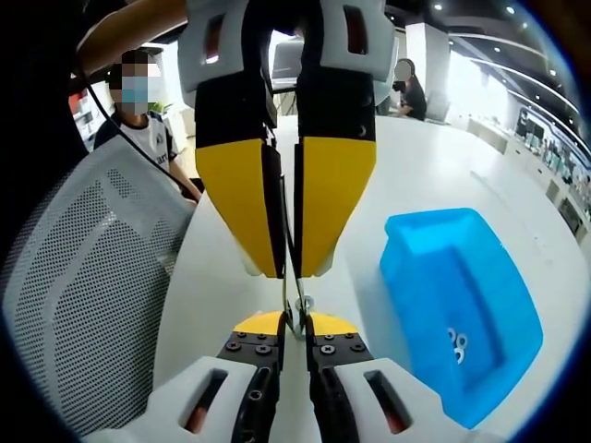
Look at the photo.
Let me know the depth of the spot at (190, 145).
About 289.3 cm.

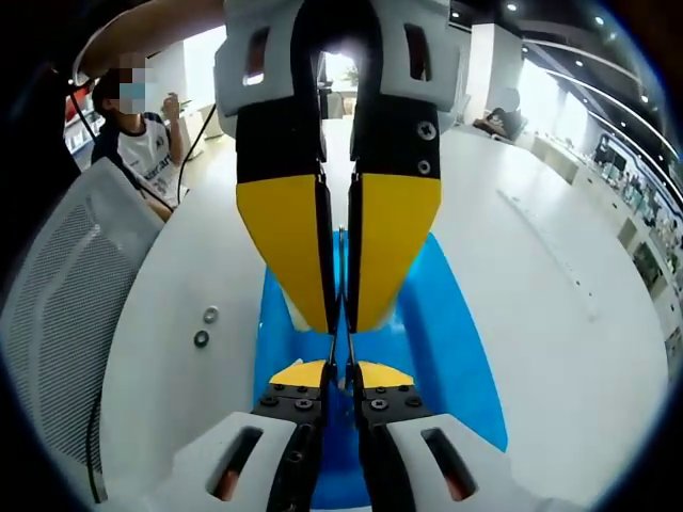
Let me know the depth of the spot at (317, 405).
About 6.8 cm.

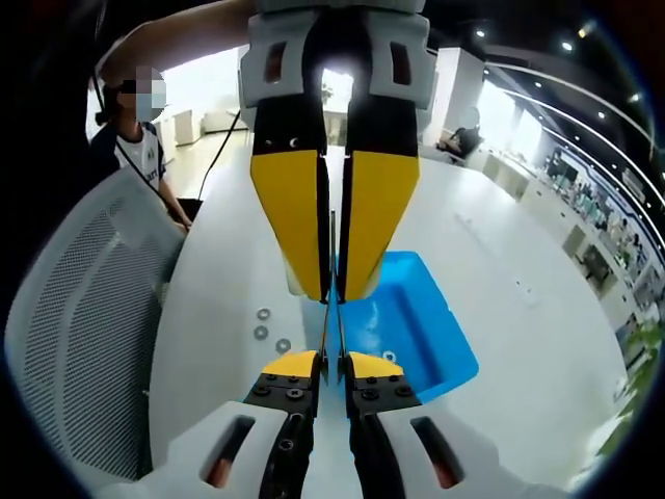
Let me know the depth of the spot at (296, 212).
About 6.3 cm.

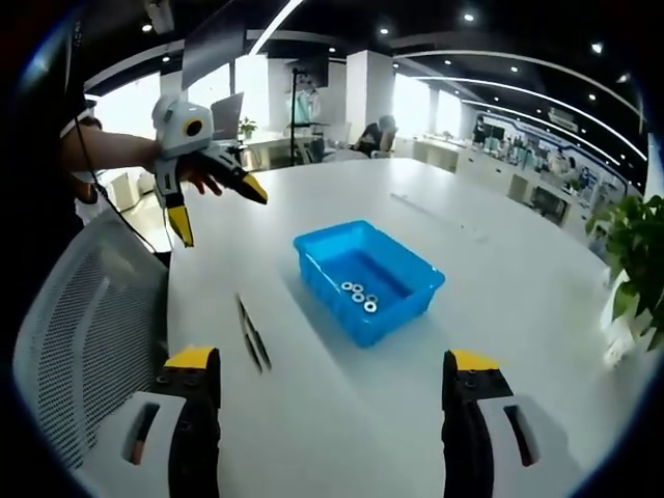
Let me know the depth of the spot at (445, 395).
About 10.2 cm.

